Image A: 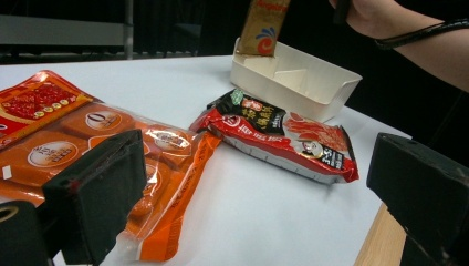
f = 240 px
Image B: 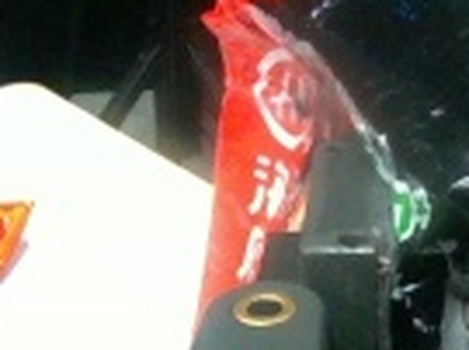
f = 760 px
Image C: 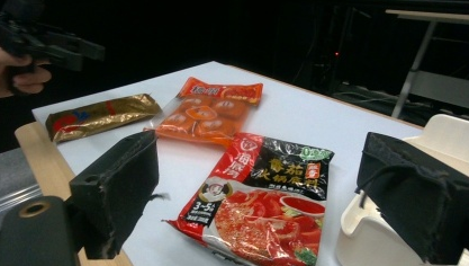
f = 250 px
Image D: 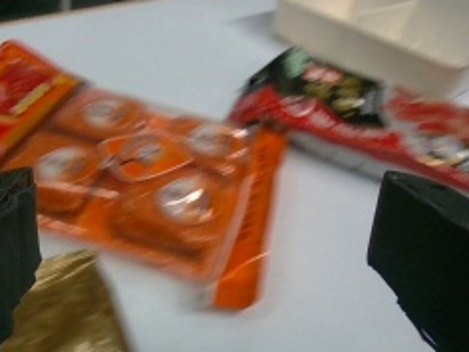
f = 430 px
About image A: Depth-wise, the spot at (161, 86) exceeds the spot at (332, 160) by 13.9cm.
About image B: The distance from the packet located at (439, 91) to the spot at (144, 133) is 185.0cm.
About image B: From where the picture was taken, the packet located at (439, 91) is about 9.8cm away.
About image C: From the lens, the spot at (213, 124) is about 41.7cm away.
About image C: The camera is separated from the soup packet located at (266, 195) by 27.1cm.
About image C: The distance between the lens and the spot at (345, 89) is 217.3cm.
